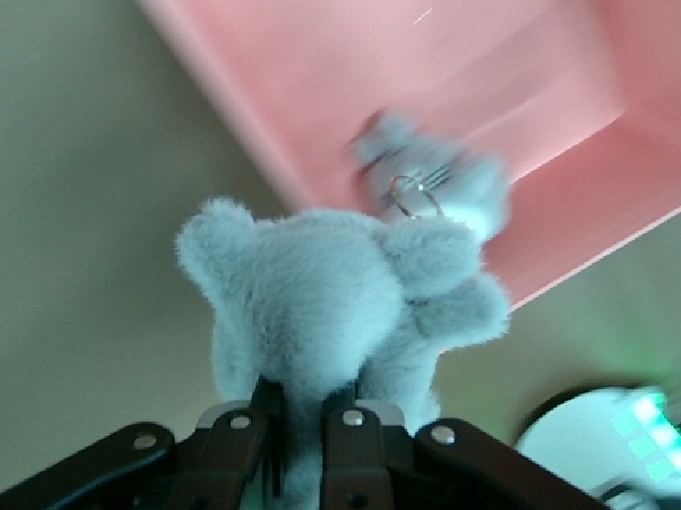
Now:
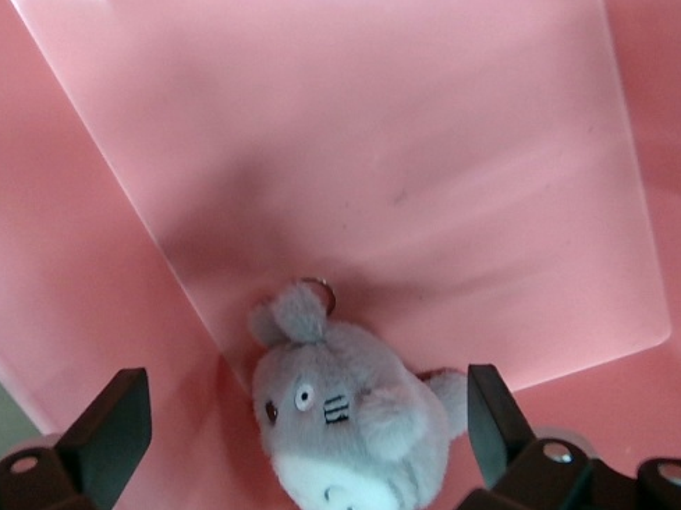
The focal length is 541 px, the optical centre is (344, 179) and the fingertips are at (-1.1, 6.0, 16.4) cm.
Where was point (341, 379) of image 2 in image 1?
[438, 159]
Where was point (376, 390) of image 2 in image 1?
[462, 158]
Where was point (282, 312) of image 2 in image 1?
[384, 132]
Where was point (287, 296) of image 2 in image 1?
[385, 120]
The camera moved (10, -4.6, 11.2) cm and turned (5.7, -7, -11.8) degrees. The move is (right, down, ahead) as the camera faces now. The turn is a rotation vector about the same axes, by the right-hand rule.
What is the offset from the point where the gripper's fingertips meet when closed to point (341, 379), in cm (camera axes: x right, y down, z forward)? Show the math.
In image 1: (438, 159)
Lens distortion: small
Corrected for the turn = (438, 159) rotated by (-5.7, 7, 11.8) degrees = (504, 240)
Parallax in x = 504 - 341 = 163 px
Pixels from centre = 504 - 344 = 160 px
Depth = (focal length · move right - pixels from centre · move ahead) / parallax = (541 · 10 - 160 · 11.2) / 163 = (5410 - 1792) / 163 = 3618 / 163 = 22.2 cm
Right of the camera = (x - centre x) · depth / focal length = (341 - 344) · 22.2 / 541 = -0.1 cm
Down from the camera = (y - centre y) · depth / focal length = (379 - 179) · 22.2 / 541 = 8.2 cm
Offset = (right, down, depth) - fingertips = (-0.1, 8.2, 22.2) - (-1.1, 6.0, 16.4) = (1.0, 2.2, 5.8) cm
Between the fingers? no
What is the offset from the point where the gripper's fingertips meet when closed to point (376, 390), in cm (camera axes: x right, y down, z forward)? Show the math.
In image 1: (462, 158)
Lens distortion: small
Corrected for the turn = (462, 158) rotated by (-5.7, 7, 11.8) degrees = (530, 244)
Parallax in x = 530 - 376 = 154 px
Pixels from centre = 530 - 344 = 186 px
Depth = (focal length · move right - pixels from centre · move ahead) / parallax = (541 · 10 - 186 · 11.2) / 154 = (5410 - 2083.2) / 154 = 3326.8 / 154 = 21.6 cm
Right of the camera = (x - centre x) · depth / focal length = (376 - 344) · 21.6 / 541 = 1.3 cm
Down from the camera = (y - centre y) · depth / focal length = (390 - 179) · 21.6 / 541 = 8.4 cm
Offset = (right, down, depth) - fingertips = (1.3, 8.4, 21.6) - (-1.1, 6.0, 16.4) = (2.4, 2.4, 5.2) cm
Between the fingers? no
